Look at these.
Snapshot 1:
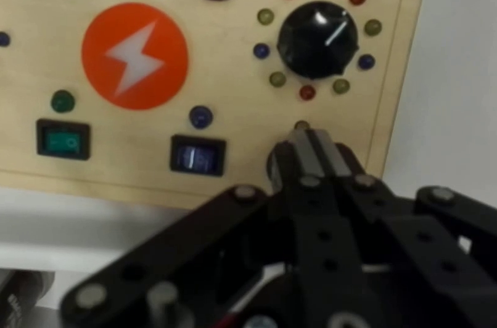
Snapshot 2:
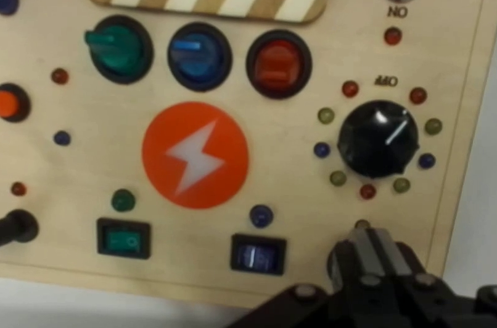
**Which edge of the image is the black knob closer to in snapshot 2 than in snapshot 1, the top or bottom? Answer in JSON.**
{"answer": "bottom"}

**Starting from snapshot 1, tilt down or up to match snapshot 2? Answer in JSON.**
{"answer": "up"}

